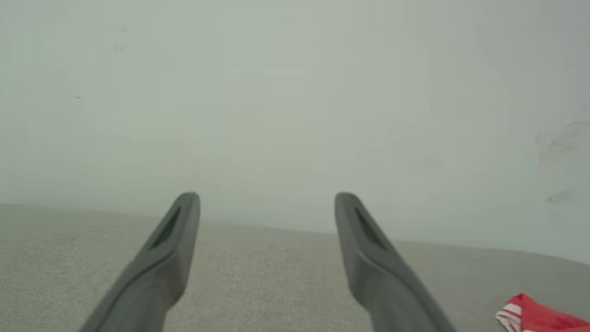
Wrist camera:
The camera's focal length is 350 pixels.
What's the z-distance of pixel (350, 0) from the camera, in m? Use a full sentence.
Along the camera's viewing axis, pixel (350, 0) is 0.537 meters out.

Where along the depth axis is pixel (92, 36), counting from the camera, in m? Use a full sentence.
Measured from the camera, pixel (92, 36) is 0.603 meters away.

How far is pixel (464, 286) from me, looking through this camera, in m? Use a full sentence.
Pixel (464, 286) has a depth from the camera of 0.379 meters.

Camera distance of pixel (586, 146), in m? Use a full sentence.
As far as I can tell, pixel (586, 146) is 0.554 meters from the camera.

